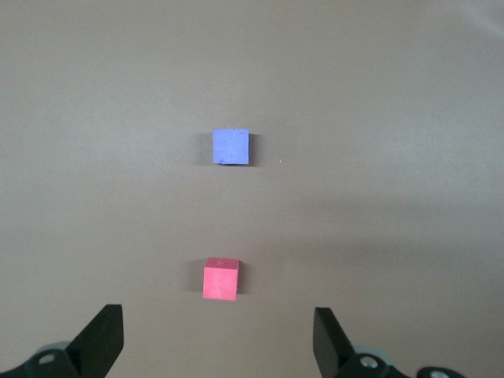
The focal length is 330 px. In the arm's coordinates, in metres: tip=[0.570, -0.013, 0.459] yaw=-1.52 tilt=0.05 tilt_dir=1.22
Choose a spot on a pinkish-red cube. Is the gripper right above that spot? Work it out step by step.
Pinkish-red cube: at (220, 278)
Going straight down, the gripper lands at: (244, 218)
Error right in the picture ≈ -0.044 m
Error up in the picture ≈ -0.099 m
Picture right, in the arm's axes = (cos(yaw), sin(yaw)) = (cos(-1.52), sin(-1.52)) = (0.051, -0.999)
Picture up, in the arm's axes = (-sin(yaw), cos(yaw)) = (0.999, 0.051)
Move = error right × picture right + error up × picture up = -0.044 × (0.051, -0.999) + (-0.099) × (0.999, 0.051) = (-0.101, 0.039) m
Goal = tip + move = (0.570, -0.013) + (-0.101, 0.039) = (0.469, 0.026) m
Length of the move = √((-0.101)² + 0.039²) = 0.108 m
Lined up (within 0.02 m)? 0.108 ≥ 0.02, so no
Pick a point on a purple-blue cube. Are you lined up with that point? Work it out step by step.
Purple-blue cube: at (231, 148)
Going straight down, the gripper lands at: (244, 218)
Error right in the picture ≈ -0.019 m
Error up in the picture ≈ 0.128 m
Picture right, in the arm's axes = (cos(yaw), sin(yaw)) = (cos(-1.52), sin(-1.52)) = (0.051, -0.999)
Picture up, in the arm's axes = (-sin(yaw), cos(yaw)) = (0.999, 0.051)
Move = error right × picture right + error up × picture up = -0.019 × (0.051, -0.999) + 0.128 × (0.999, 0.051) = (0.127, 0.026) m
Goal = tip + move = (0.570, -0.013) + (0.127, 0.026) = (0.697, 0.013) m
Length of the move = √(0.127² + 0.026²) = 0.130 m
Lined up (within 0.02 m)? 0.130 ≥ 0.02, so no
